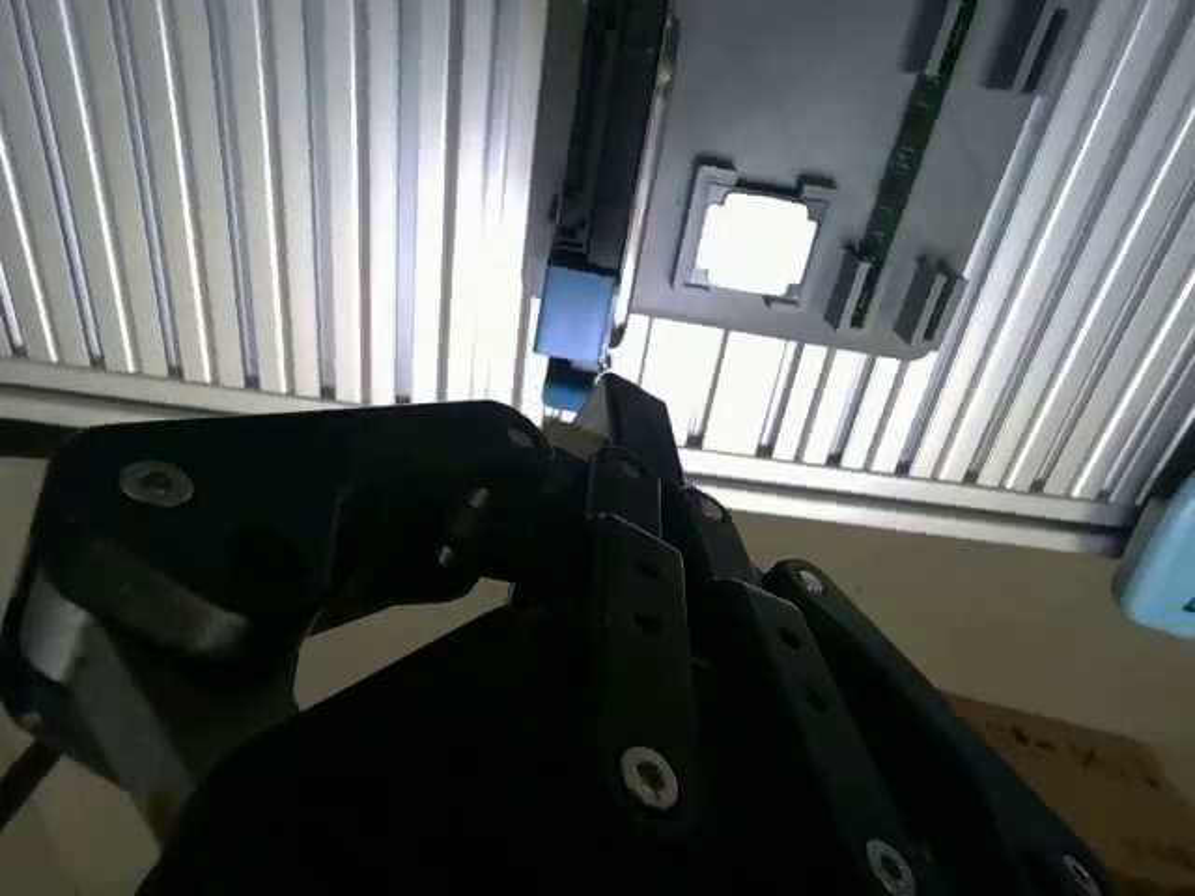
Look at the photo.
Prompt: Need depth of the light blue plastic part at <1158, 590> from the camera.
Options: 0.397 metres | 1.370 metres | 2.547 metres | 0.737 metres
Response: 0.397 metres

